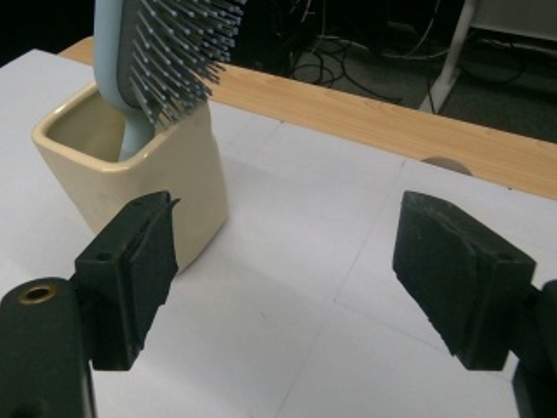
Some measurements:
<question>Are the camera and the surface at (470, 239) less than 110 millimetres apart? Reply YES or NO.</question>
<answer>YES</answer>
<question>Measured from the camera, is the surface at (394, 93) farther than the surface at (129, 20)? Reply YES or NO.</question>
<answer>YES</answer>
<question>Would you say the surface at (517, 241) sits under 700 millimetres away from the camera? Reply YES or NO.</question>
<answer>YES</answer>
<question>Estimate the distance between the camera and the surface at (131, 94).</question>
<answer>~180 millimetres</answer>
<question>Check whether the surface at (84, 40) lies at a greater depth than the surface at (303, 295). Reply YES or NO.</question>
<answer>YES</answer>
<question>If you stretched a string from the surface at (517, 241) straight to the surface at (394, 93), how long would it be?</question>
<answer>~1385 millimetres</answer>
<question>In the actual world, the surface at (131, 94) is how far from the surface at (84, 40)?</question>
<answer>~488 millimetres</answer>
